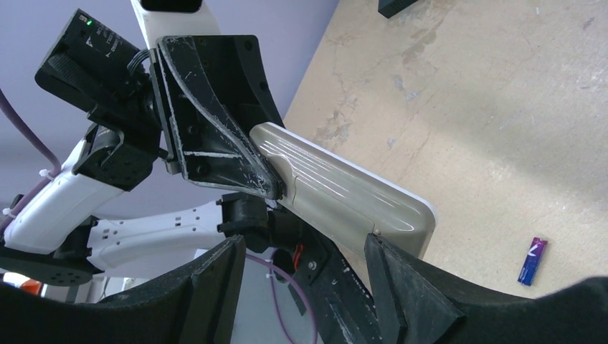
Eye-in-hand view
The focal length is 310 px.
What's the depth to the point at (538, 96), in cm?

30 cm

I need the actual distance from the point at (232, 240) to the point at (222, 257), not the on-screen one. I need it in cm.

2 cm

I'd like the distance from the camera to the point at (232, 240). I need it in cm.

12 cm

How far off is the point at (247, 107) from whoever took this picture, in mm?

229 mm

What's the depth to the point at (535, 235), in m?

0.28 m

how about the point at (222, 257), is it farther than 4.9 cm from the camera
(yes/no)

Yes

